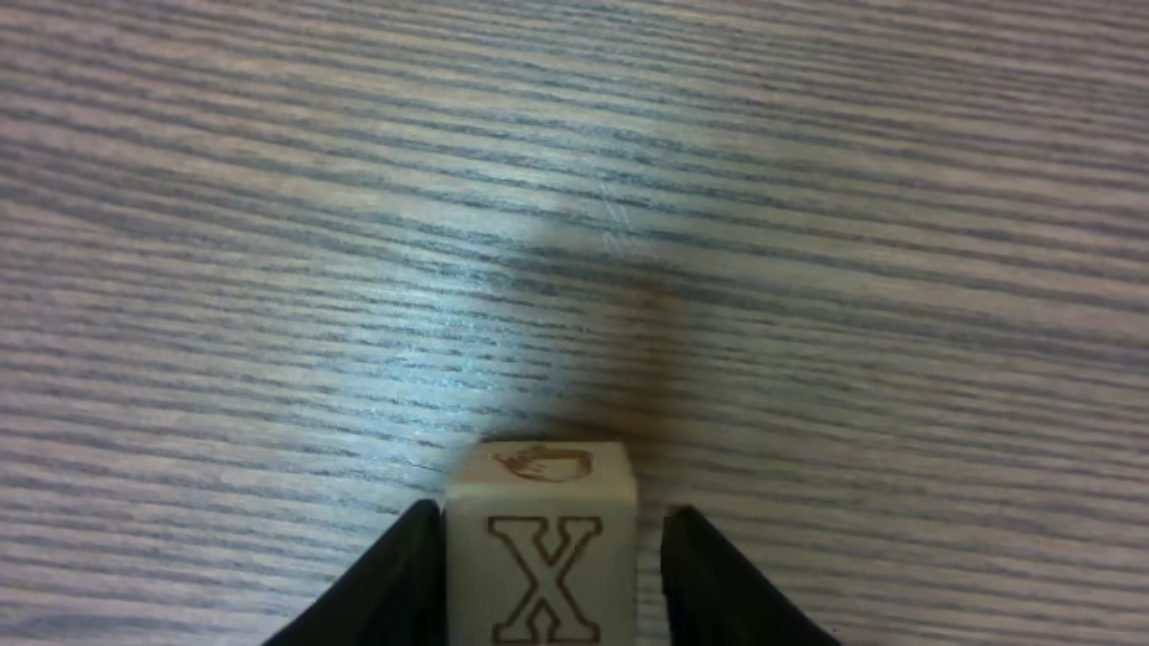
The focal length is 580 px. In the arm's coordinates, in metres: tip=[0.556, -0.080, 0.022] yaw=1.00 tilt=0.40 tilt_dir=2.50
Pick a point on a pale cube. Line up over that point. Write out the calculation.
Pale cube: at (537, 557)
Going straight down, the gripper lands at: (568, 534)
Offset right in the picture ≈ -0.005 m
Offset up in the picture ≈ 0.000 m
Picture right, in the arm's axes = (cos(yaw), sin(yaw)) = (cos(1.00), sin(1.00)) = (0.540, 0.841)
Picture up, in the arm's axes = (-sin(yaw), cos(yaw)) = (-0.841, 0.540)
Move = offset right · picture right + offset up · picture up = -0.005 · (0.540, 0.841) + 0.000 · (-0.841, 0.540) = (-0.003, -0.004) m
New position = tip + move = (0.556, -0.080) + (-0.003, -0.004) = (0.553, -0.084) m
Distance to move = √((-0.003)² + (-0.004)²) = 0.005 m
Lined up to begin with (within 0.02 m)? 0.005 < 0.02, so yes
